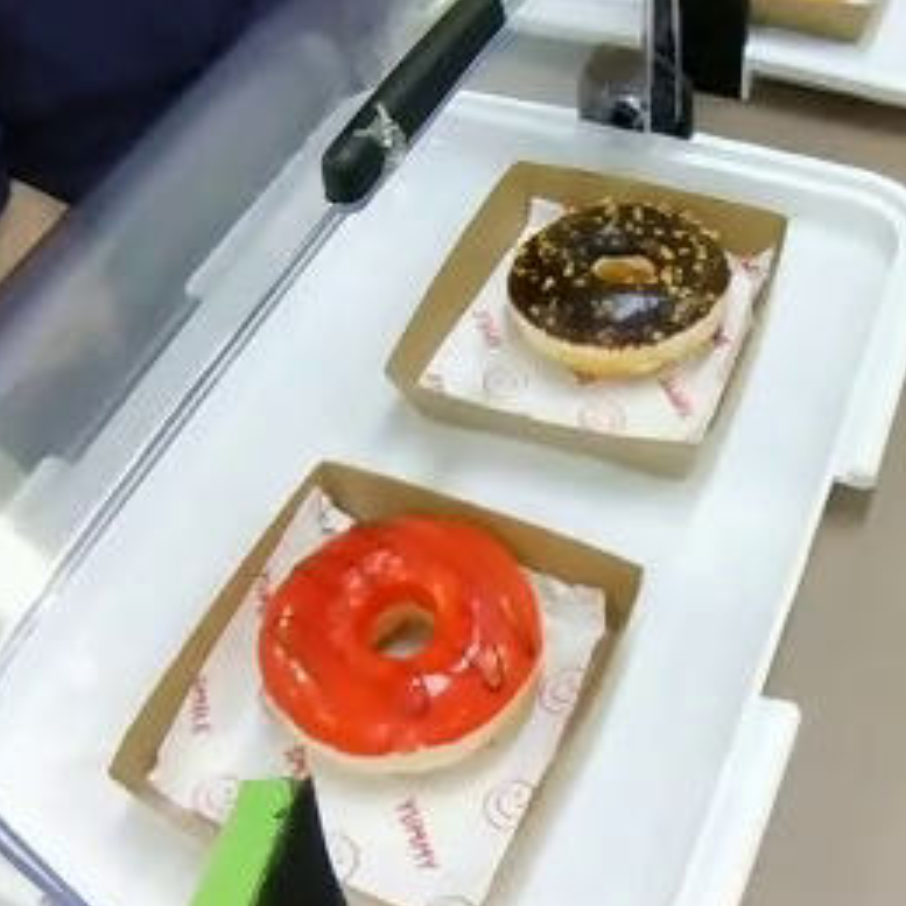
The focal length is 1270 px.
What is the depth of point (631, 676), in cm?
43.8
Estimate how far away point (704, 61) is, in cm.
66.3
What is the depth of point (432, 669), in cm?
40.4
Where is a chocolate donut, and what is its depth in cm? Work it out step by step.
Location: (617, 292)
Edges: (508, 288), (725, 288)
Span in pixels = 725 - 508 = 217 px
Physical span ~ 9.2 cm
Depth = focal length * physical span / span in pixels = 1270 * 9.2 / 217 = 53.8 cm
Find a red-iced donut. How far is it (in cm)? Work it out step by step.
Location: (369, 704)
Edges: (260, 645), (540, 645)
Span in pixels = 540 - 260 = 280 px
Physical span ~ 9.4 cm
Depth = focal length * physical span / span in pixels = 1270 * 9.4 / 280 = 42.6 cm
